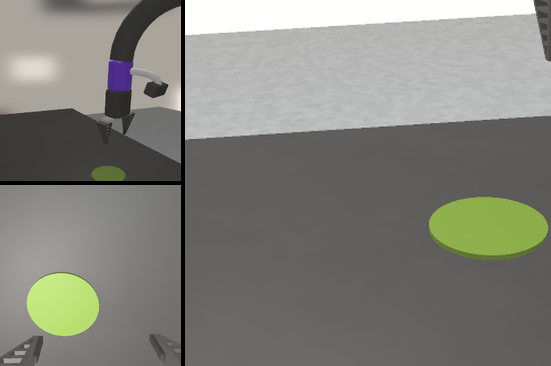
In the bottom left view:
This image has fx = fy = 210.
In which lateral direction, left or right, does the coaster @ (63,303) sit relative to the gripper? left
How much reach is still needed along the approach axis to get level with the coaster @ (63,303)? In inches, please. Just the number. 4.9
